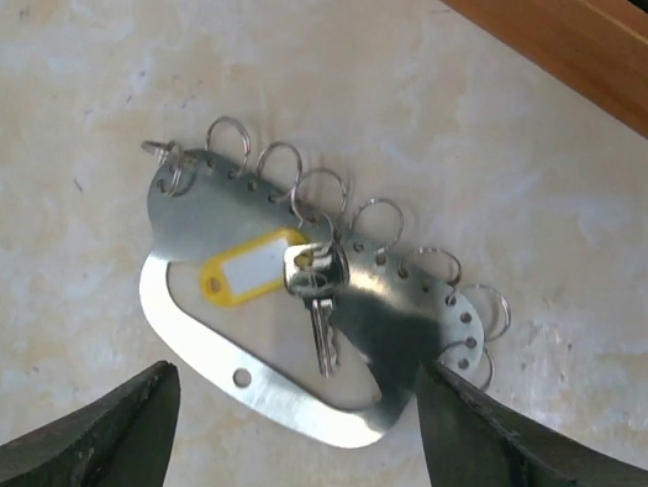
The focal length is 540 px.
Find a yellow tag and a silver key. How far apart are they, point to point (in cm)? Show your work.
Yellow tag: at (241, 275), depth ≈ 22.1 cm
Silver key: at (314, 262), depth ≈ 21.4 cm
Offset in the image plane ≈ 3.0 cm
Depth offset = 22.1 − 21.4 = 0.7 cm
Straight-line distance = √(offset in the image plane² + depth offset²) = √(3.0² + 0.7²) = 3.1 cm
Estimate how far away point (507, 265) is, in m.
0.202
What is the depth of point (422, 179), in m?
0.208
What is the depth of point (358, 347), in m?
0.212
